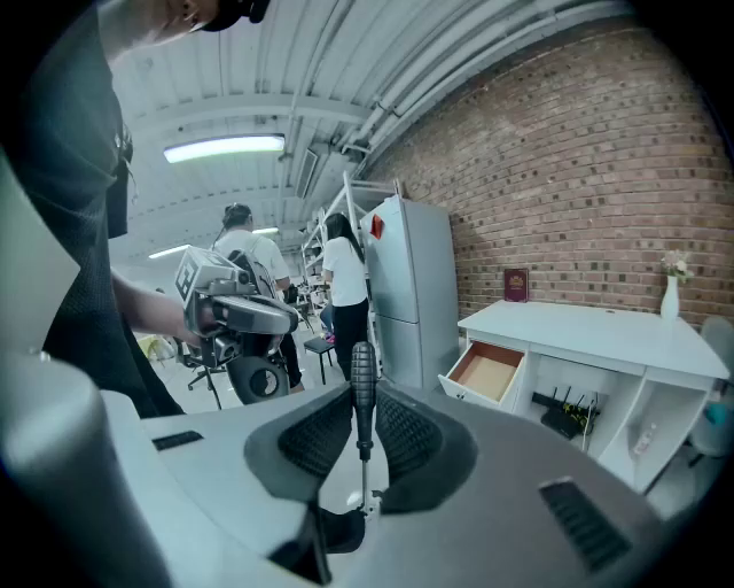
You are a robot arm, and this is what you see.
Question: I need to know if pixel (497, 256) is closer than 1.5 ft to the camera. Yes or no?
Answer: no

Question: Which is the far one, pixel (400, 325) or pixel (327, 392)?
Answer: pixel (400, 325)

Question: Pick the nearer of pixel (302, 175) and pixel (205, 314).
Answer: pixel (205, 314)

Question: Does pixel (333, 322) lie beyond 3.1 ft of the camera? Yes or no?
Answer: yes

